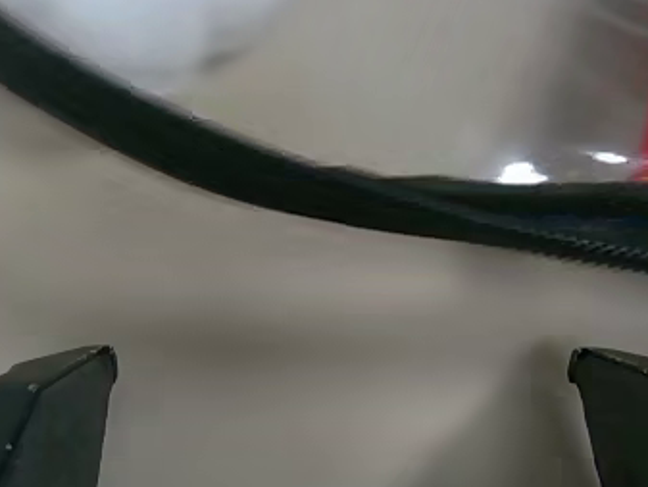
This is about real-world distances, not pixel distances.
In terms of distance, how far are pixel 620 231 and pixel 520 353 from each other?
23 millimetres

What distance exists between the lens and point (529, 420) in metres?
0.104

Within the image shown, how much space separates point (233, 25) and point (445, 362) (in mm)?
66

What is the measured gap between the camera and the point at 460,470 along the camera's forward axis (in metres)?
0.100

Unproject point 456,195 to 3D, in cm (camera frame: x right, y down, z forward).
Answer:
(1.6, -0.6, 9.5)

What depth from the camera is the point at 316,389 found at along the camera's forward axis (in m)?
0.103

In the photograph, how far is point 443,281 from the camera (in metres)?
0.107

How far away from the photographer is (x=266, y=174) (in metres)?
0.100

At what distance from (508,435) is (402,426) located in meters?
0.014

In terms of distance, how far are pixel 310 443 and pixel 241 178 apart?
36 millimetres

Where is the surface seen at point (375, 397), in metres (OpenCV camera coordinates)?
(0.007, 0.021, 0.104)

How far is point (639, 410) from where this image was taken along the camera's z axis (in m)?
0.085

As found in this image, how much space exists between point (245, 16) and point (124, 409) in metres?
0.071

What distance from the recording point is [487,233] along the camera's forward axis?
9.2 centimetres

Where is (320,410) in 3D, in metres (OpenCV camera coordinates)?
(-0.001, 0.023, 0.102)

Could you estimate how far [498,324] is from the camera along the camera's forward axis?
0.345 ft

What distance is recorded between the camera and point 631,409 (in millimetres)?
86
